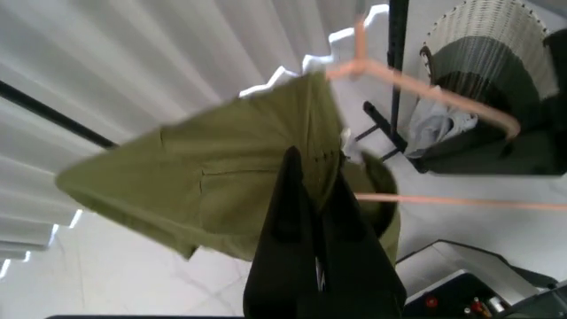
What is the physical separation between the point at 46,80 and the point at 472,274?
4.947ft

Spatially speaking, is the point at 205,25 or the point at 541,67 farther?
the point at 205,25

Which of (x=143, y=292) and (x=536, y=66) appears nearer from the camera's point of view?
(x=536, y=66)

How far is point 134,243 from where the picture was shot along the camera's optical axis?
144.0 centimetres

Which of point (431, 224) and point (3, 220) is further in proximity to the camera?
point (3, 220)

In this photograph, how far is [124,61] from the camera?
1100mm

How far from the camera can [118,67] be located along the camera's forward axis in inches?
43.64

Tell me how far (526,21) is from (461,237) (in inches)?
27.86

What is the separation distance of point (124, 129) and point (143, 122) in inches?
3.49

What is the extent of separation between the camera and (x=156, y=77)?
1.212 m

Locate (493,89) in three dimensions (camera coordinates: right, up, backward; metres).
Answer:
(0.778, 0.265, -1.049)

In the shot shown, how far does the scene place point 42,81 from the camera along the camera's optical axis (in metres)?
1.003

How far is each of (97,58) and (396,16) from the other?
103.0 centimetres

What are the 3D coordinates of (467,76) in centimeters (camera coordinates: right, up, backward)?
(71.2, 32.8, -109.4)

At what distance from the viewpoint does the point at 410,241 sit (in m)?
1.073

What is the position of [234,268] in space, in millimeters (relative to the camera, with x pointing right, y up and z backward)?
(-210, -466, -1232)

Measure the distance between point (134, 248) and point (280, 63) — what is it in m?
1.202

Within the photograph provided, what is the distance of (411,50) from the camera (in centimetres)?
136.6

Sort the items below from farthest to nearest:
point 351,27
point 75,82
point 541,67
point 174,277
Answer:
point 351,27 > point 174,277 > point 75,82 > point 541,67

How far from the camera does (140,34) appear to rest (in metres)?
1.051

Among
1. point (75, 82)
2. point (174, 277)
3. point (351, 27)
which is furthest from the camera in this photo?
point (351, 27)

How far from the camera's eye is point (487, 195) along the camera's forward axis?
41.43 inches

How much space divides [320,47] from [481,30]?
0.715 meters
